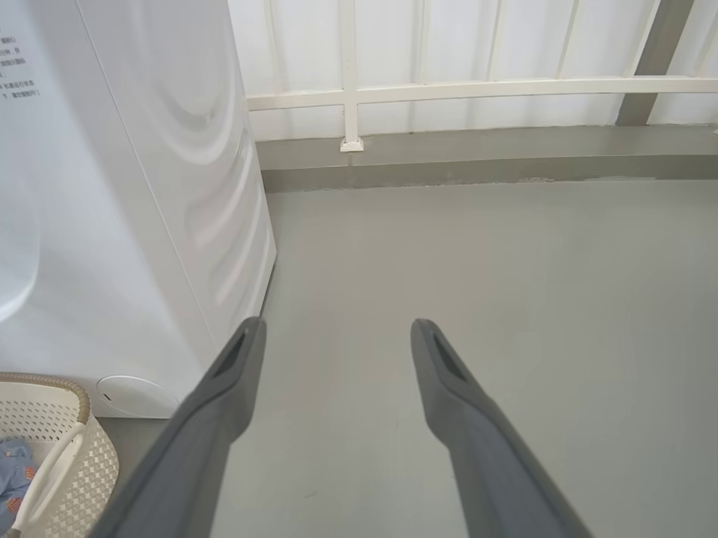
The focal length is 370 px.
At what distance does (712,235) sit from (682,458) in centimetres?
54.6

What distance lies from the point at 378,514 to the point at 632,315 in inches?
19.65

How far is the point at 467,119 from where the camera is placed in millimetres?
1085

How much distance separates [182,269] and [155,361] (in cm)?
11.9

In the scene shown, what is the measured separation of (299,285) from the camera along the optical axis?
701 millimetres

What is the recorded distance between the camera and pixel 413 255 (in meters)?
0.756

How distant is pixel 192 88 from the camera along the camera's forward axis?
0.382 metres

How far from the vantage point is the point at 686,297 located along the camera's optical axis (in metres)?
0.630

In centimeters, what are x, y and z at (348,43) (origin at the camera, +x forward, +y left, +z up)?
(83.6, 2.3, 52.3)

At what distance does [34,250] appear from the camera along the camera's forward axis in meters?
0.304

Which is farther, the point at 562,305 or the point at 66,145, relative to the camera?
the point at 562,305

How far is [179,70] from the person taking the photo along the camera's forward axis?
1.166 ft

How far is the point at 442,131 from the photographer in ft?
3.602

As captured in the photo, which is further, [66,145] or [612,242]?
[612,242]

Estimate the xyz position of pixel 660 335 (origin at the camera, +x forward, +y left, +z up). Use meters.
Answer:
(0.571, -0.452, -0.101)

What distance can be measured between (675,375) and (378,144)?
812mm

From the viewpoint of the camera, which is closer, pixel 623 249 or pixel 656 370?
pixel 656 370

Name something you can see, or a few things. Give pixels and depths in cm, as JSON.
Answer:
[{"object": "white railing", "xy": [522, 90], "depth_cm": 92.7}]
